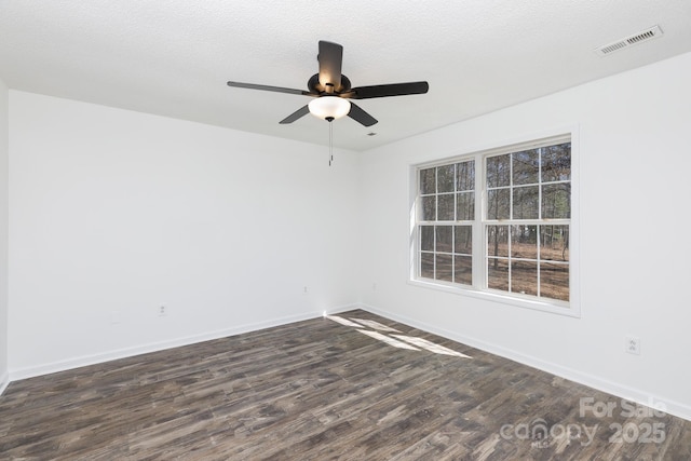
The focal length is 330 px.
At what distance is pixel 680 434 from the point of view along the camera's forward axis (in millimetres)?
2207

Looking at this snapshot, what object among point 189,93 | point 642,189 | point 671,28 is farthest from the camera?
point 189,93

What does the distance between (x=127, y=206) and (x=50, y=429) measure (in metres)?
2.09

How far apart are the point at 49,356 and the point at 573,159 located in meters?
5.28

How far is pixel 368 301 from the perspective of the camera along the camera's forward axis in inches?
209

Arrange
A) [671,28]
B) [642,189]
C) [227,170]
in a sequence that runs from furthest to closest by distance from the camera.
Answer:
1. [227,170]
2. [642,189]
3. [671,28]

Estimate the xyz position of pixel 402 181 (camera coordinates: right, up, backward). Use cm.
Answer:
(82, 70, -473)

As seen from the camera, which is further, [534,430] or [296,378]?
[296,378]

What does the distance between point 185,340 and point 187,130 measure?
8.21 ft

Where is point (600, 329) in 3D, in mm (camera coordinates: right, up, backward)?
(2198, -855, -2809)

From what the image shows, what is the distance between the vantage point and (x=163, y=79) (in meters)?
2.78

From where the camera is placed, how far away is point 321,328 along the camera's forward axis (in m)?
4.44

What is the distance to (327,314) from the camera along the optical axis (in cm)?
507

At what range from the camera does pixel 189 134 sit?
3896mm

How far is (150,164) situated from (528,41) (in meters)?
3.76

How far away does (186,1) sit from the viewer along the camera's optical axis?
1825 mm

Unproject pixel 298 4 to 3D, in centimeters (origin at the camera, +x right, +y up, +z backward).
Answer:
(-27, 128, -185)

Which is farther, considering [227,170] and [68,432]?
[227,170]

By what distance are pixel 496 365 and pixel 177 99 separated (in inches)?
162

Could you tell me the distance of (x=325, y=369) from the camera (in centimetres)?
321

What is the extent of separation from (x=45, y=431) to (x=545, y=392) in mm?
3797

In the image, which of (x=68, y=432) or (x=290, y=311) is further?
(x=290, y=311)

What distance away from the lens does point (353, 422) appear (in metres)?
2.36
